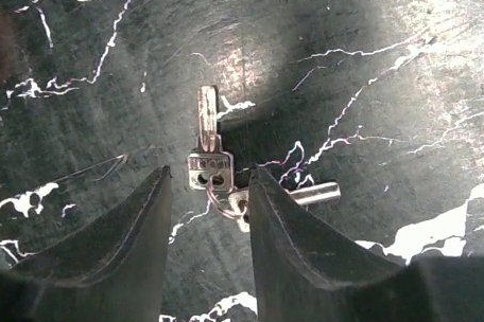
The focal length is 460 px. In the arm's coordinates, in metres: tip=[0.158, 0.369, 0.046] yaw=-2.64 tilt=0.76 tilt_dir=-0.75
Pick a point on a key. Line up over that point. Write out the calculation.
Key: pixel (211, 170)
Going straight down, the gripper lands at: (227, 156)
Error right in the picture ≈ -0.006 m
Error up in the picture ≈ -0.006 m
Picture right, in the arm's axes = (cos(yaw), sin(yaw)) = (cos(-2.64), sin(-2.64)) = (-0.877, -0.481)
Picture up, in the arm's axes = (-sin(yaw), cos(yaw)) = (0.481, -0.877)
Move = error right * picture right + error up * picture up = -0.006 * (-0.877, -0.481) + (-0.006) * (0.481, -0.877) = (0.002, 0.008) m
Goal = tip + move = (0.158, 0.369) + (0.002, 0.008) = (0.160, 0.377) m
Length of the move = sqrt(0.002^2 + 0.008^2) = 0.008 m
Lined up already (within 0.02 m)? 0.008 < 0.02, so yes
